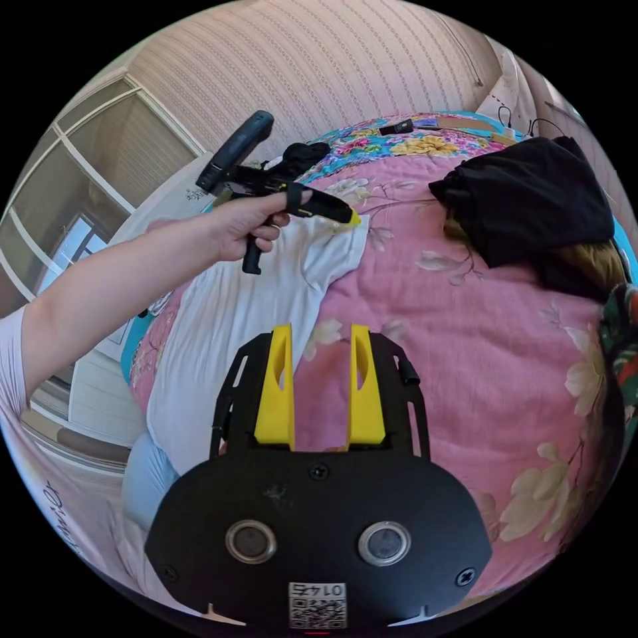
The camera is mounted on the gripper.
Q: Give a pixel on a pink floral quilt, and its distance along the optical axis in cm.
A: (465, 345), 12.1 cm
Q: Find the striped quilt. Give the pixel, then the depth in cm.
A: not found
